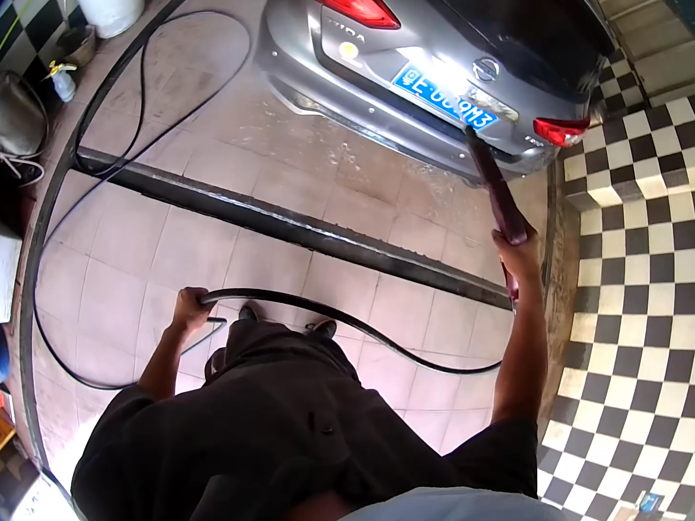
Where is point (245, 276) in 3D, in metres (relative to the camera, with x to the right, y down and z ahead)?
(-0.476, 0.074, 1.314)

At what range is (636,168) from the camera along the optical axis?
1480 millimetres

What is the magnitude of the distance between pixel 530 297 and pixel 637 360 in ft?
8.616

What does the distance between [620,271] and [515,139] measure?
200.1 cm

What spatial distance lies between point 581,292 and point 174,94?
3517 mm

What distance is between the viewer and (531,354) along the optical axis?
35.2cm

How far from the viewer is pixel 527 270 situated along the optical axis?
384 mm

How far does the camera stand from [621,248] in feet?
5.882

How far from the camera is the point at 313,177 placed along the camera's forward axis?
144.9cm

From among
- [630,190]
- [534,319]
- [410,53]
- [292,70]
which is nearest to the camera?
[534,319]

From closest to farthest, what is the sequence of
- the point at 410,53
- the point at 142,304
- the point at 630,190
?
the point at 410,53 < the point at 142,304 < the point at 630,190

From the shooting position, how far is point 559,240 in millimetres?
2079

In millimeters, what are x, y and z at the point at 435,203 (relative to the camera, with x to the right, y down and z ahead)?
(517, -338, 1666)

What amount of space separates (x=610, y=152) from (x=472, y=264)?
1807 millimetres

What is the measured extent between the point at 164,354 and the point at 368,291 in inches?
47.24

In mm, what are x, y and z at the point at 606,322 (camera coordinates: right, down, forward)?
(2331, 587, 1852)

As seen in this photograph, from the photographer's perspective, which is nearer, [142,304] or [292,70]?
[292,70]

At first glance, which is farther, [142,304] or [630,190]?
[630,190]

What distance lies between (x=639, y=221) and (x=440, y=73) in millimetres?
2436

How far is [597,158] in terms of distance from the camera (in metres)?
1.803

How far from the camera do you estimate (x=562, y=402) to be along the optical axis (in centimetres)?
197.0

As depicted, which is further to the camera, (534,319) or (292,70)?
(292,70)

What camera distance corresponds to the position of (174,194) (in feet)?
3.952
